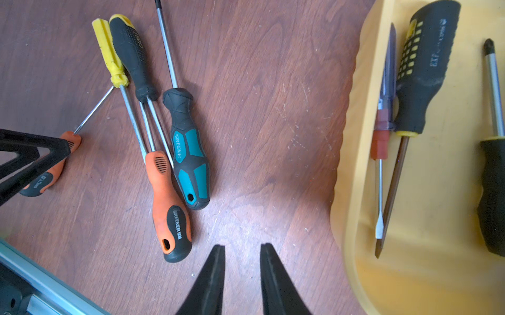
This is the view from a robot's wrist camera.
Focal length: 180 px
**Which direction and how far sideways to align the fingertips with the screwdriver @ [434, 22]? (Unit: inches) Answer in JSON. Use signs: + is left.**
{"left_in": -5.3}

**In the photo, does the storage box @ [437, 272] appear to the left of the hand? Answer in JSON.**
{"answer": false}

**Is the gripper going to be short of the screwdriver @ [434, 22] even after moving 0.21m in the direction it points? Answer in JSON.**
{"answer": false}

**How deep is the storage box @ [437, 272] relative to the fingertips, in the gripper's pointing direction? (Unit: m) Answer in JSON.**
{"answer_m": 0.028}

